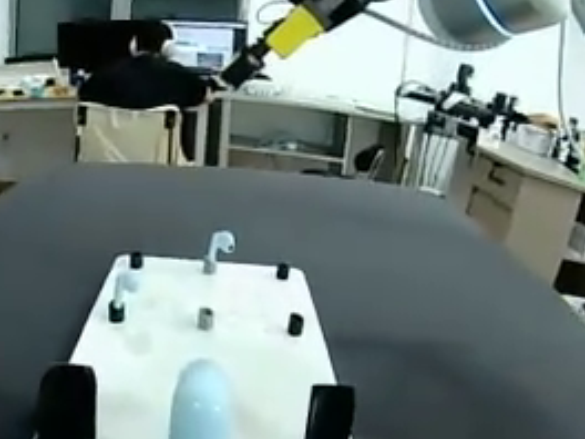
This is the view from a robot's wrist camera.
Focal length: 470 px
From the look of it, the surface at (58, 89) is seven feet from the camera.
From the look of it, the surface at (27, 187) is two feet from the camera.
From the look of it, the surface at (25, 100) is seven feet from the camera.
From the look of it, the surface at (360, 129) is nine feet from the camera.
From the look of it, the surface at (21, 129) is eight feet from the camera.
Of the surface at (566, 351) and the case seen at (200, 431), the one with the larger depth is the surface at (566, 351).
